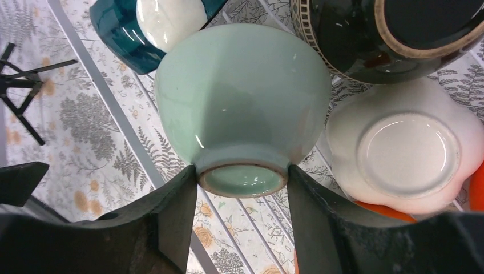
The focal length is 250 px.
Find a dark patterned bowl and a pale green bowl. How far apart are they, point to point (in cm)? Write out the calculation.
Dark patterned bowl: at (365, 34), depth ≈ 11.2 cm
Pale green bowl: at (240, 97), depth ≈ 12.0 cm
Difference across the image ≈ 6.4 cm
Depth difference = 12.0 - 11.2 = 0.8 cm
Total distance = √(difference across the image² + depth difference²) = √(6.4² + 0.8²) = 6.4 cm
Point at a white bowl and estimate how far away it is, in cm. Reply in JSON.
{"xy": [405, 148], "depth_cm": 14.4}
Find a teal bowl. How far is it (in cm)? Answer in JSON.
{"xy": [121, 33], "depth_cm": 15.6}
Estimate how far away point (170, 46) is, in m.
0.154
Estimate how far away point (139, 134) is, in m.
0.336
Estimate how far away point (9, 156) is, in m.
0.521
